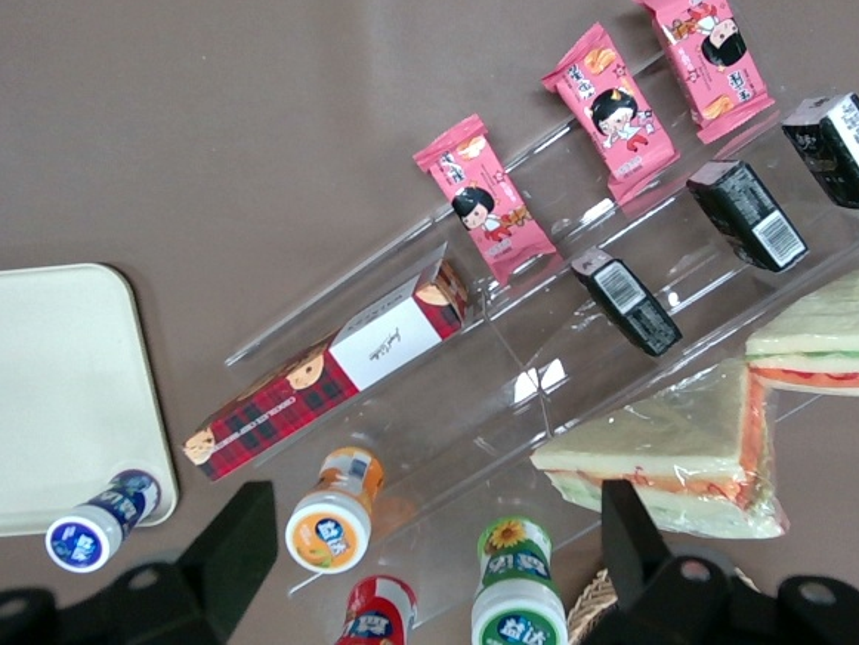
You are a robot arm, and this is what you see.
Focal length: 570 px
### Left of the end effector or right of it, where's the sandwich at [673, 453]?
right

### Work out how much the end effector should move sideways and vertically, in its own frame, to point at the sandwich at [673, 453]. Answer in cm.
11.2 centimeters to the right and 5.2 centimeters down

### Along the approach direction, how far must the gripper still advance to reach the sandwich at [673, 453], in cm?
14.3 centimeters

